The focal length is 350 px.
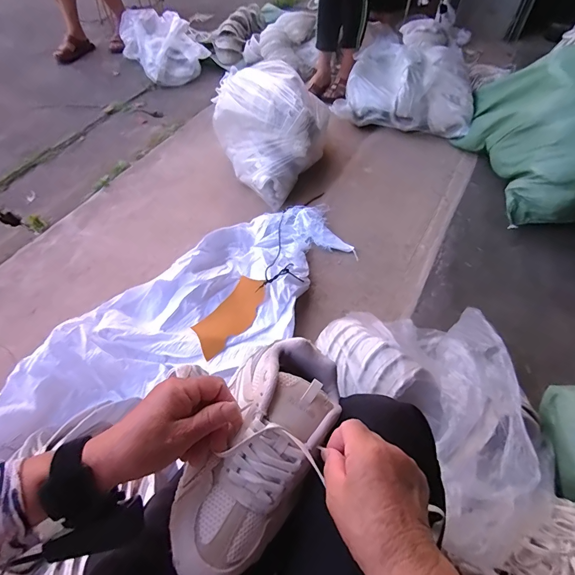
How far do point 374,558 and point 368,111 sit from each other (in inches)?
59.97

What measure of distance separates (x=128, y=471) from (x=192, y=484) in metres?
0.077

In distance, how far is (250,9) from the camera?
7.185ft

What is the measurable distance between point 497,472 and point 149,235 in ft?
3.724

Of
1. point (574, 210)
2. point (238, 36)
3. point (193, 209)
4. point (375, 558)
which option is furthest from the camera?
point (238, 36)

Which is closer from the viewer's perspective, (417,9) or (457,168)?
(457,168)

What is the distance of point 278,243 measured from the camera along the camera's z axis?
3.541 feet

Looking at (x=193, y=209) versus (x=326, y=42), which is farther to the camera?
(x=326, y=42)

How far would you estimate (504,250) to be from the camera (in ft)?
3.399

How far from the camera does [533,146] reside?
3.288 ft

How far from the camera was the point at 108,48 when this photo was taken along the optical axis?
2255 mm

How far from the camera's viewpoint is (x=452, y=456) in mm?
602

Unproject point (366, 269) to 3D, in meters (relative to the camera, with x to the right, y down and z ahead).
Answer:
(0.229, -0.051, 1.028)

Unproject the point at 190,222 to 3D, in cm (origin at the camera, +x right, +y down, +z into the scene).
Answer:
(-33.6, -22.3, 122.4)

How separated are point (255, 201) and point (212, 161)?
0.919 feet

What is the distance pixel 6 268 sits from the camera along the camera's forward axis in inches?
44.54

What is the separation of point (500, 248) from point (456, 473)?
73.6cm

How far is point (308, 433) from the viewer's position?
34.2cm

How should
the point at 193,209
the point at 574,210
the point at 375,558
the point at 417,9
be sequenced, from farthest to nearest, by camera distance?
the point at 417,9 > the point at 193,209 > the point at 574,210 > the point at 375,558

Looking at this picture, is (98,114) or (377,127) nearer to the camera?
(377,127)

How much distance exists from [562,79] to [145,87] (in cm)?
194.3

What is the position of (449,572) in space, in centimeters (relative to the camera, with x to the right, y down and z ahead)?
(10.7, 18.8, 23.4)

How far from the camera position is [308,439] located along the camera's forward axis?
34.1 cm
